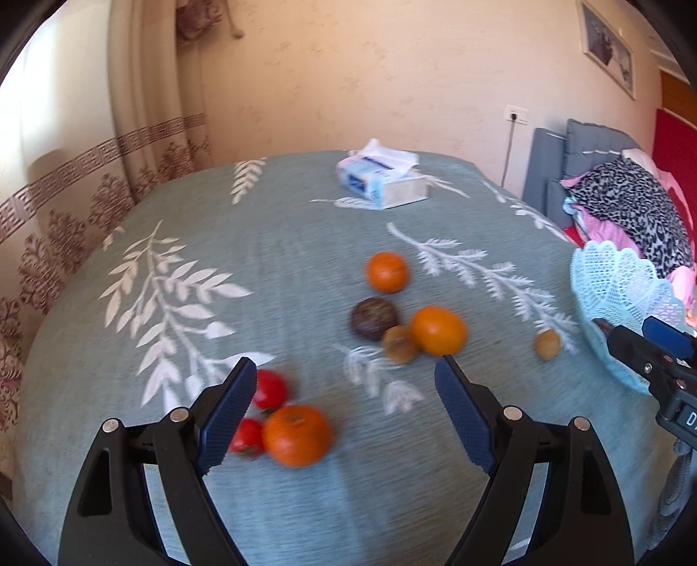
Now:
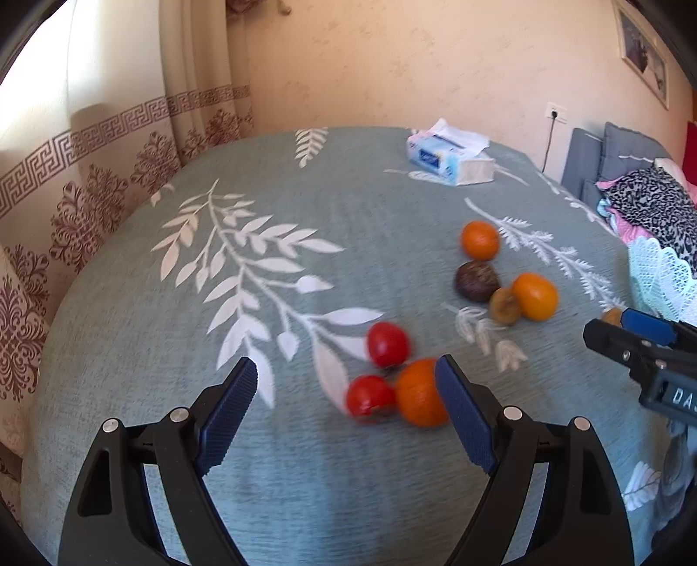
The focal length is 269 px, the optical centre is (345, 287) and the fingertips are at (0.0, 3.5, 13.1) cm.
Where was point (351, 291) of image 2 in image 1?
[250, 335]
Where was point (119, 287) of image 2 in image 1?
[74, 332]
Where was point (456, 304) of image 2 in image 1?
[348, 345]
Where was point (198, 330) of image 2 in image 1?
[131, 372]
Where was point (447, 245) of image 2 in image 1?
[354, 279]
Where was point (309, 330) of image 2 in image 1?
[210, 374]
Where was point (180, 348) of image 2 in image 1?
[118, 388]
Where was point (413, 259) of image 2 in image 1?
[314, 299]
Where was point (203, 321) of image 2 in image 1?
[134, 365]
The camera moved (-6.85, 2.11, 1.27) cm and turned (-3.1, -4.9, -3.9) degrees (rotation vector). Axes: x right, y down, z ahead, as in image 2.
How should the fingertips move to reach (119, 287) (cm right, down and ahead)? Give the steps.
In image 1: (74, 332)
Lens distortion: too large to triangulate
Estimated depth ~ 19.8 cm
Right of the camera ~ -22.7 cm
Down from the camera ~ 0.0 cm
From the fingertips = (right, down, depth) - fingertips = (-22.7, 0.0, 19.8) - (0.0, 3.5, 13.1) = (-22.7, -3.5, 6.7) cm
Between the fingers? no
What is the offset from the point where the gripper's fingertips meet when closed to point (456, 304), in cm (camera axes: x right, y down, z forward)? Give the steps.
In image 1: (348, 345)
Lens distortion: too large to triangulate
Estimated depth ~ 19.7 cm
Right of the camera ~ 8.6 cm
Down from the camera ~ 1.4 cm
From the fingertips = (right, down, depth) - fingertips = (8.6, 1.4, 19.7) - (0.0, 3.5, 13.1) = (8.6, -2.1, 6.6) cm
Between the fingers? no
